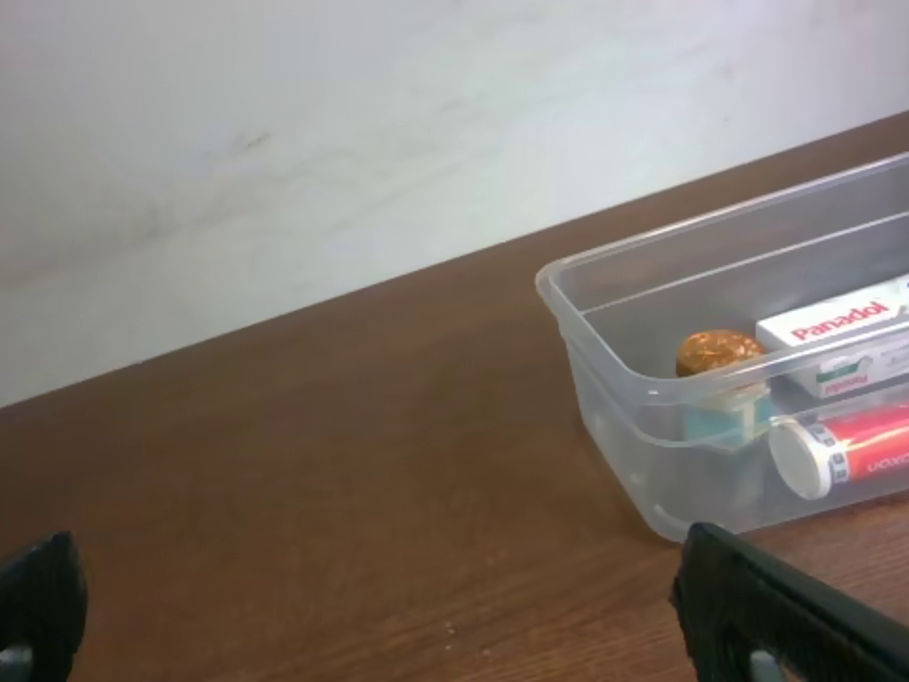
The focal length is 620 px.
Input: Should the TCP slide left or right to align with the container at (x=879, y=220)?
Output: right
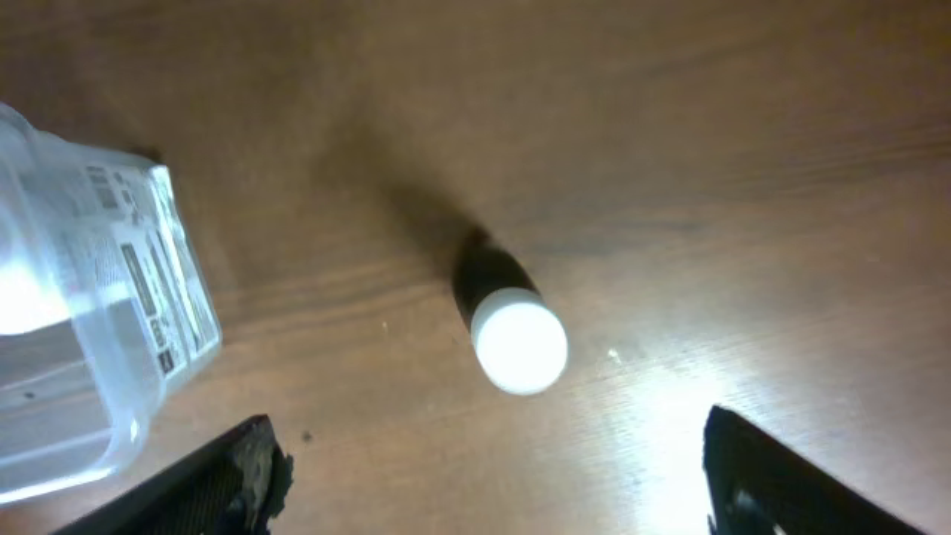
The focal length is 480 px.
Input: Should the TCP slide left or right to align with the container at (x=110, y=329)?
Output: left
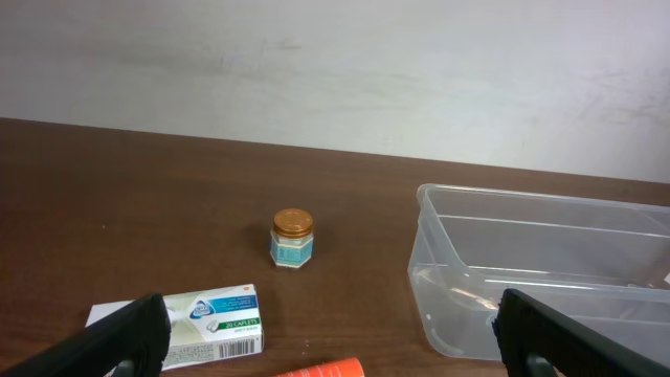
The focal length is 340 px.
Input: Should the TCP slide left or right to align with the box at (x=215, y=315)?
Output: left
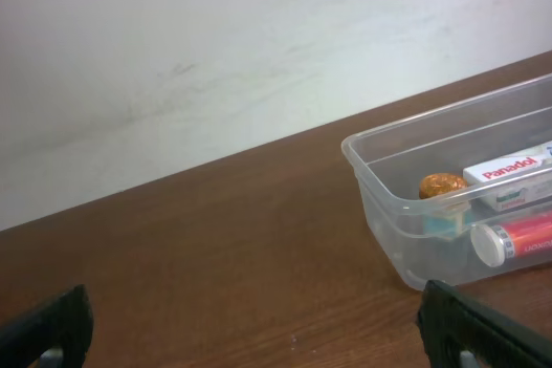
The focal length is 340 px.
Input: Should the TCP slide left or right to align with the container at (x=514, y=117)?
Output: right
